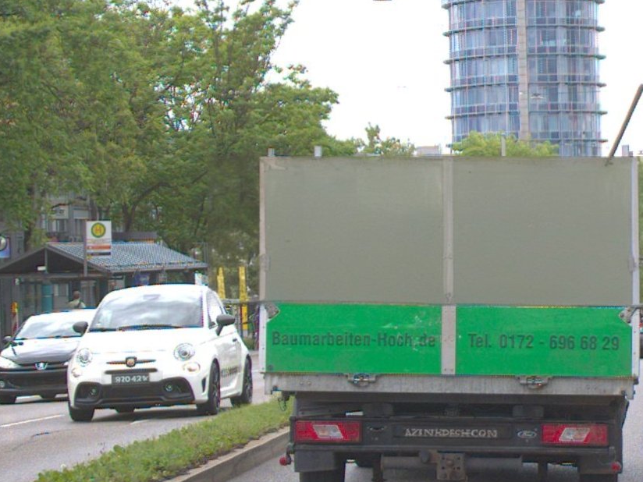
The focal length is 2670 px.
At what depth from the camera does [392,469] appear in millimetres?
16108

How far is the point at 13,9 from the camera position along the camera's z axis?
6416 cm

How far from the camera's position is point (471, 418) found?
1549cm

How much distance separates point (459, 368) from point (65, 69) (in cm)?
5155

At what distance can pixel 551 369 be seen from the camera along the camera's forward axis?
14.7 m

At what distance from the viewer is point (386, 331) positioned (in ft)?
48.6

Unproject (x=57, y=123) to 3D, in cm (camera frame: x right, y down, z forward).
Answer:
(-692, -305, 7050)

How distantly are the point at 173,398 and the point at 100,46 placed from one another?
42.4 m

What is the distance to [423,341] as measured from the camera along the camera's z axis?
581 inches

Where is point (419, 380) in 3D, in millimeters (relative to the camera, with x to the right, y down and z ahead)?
(540, 772, 14787)

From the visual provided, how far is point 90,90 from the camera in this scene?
69.9 metres

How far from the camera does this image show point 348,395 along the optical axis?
1484 cm

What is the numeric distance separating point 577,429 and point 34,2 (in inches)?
1822

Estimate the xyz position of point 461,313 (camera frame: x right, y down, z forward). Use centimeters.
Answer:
(78, 40, 1476)

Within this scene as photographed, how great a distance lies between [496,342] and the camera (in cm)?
1474
